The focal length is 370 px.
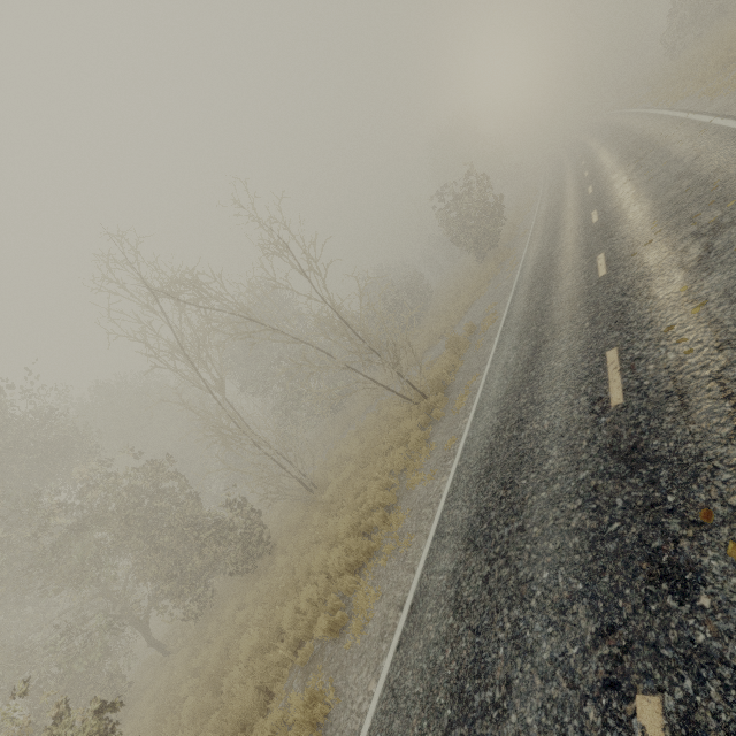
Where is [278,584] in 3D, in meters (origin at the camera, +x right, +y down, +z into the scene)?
(-2.91, 7.07, 12.01)

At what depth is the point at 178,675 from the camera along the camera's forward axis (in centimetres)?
1241

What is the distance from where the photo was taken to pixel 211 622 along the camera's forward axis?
14.5m

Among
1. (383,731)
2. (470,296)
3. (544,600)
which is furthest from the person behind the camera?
(470,296)

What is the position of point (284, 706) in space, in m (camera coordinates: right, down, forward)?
(-1.55, 6.31, 6.86)

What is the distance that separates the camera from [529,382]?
7902 millimetres

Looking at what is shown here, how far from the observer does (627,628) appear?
3164 mm

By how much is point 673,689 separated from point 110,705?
8.16m

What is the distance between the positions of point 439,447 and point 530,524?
16.1 feet

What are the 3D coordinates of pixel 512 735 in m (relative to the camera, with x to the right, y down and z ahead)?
(1.29, 3.27, 3.28)

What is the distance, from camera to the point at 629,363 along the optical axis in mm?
5680

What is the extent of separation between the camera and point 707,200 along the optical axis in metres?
7.56

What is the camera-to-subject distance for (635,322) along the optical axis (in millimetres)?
6363

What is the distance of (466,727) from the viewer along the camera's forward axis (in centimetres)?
367

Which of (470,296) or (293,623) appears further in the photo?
(470,296)

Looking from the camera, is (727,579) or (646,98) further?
(646,98)

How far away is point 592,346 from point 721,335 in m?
2.21

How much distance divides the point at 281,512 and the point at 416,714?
16182 mm

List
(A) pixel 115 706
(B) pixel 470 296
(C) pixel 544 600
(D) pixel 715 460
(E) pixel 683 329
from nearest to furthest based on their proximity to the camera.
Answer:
1. (D) pixel 715 460
2. (C) pixel 544 600
3. (E) pixel 683 329
4. (A) pixel 115 706
5. (B) pixel 470 296

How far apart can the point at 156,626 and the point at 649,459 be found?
101 feet

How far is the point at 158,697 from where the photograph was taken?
12758 millimetres

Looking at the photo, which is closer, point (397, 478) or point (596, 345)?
point (596, 345)
